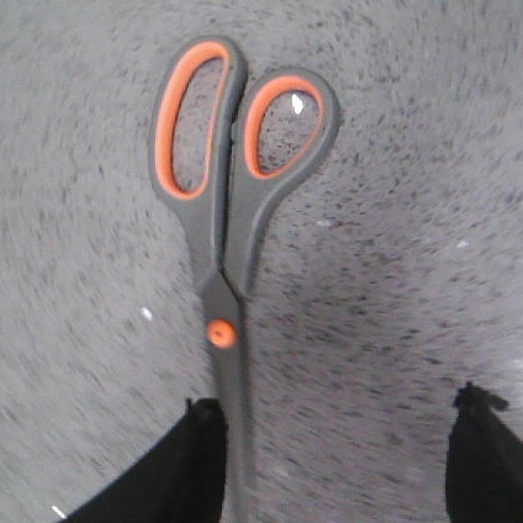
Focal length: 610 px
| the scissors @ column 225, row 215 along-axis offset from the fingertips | 14 centimeters |
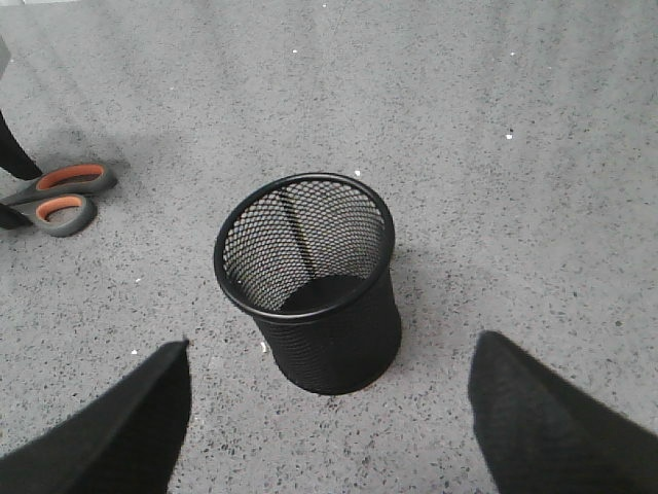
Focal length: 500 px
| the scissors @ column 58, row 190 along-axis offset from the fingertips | 32 centimeters |
